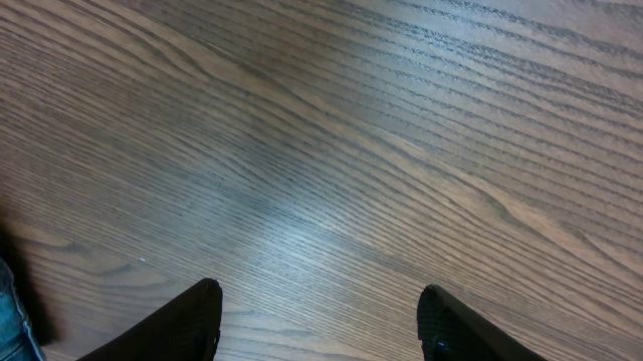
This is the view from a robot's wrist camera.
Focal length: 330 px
To center the blue cloth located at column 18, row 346 on the tool axis, the gripper moves 8 inches left and 5 inches down.
The blue cloth appears at a camera distance of 9 inches.
